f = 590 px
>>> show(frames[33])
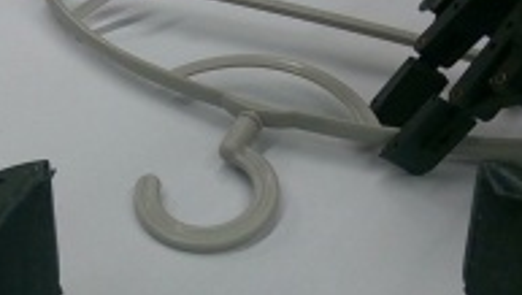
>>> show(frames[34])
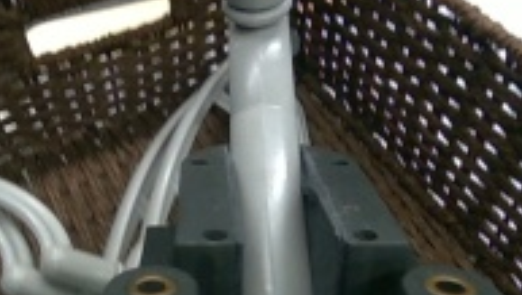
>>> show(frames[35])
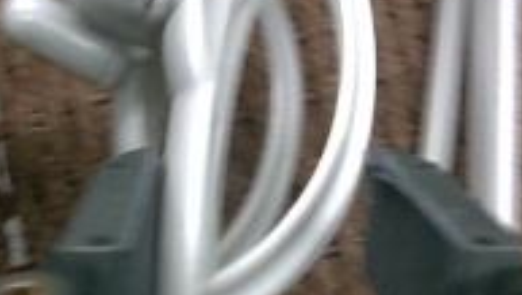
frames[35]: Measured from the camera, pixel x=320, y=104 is 209mm away.
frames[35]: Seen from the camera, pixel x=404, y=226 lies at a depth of 90mm.
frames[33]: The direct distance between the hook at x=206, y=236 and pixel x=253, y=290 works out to 32mm.
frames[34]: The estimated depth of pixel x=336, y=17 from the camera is 342mm.
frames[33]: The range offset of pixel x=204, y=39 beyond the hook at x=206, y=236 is 148mm.
